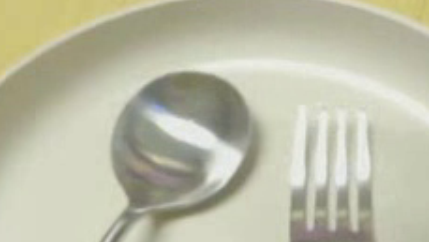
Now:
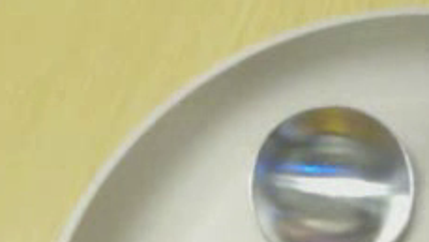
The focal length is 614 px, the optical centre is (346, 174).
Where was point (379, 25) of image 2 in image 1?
[222, 16]
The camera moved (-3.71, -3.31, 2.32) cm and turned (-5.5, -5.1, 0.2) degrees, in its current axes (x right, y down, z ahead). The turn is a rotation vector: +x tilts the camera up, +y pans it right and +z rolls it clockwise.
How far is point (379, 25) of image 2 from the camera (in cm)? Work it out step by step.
In image 1: (222, 16)
Lens distortion: too large to triangulate
Depth by eye ≈ 19.0 cm
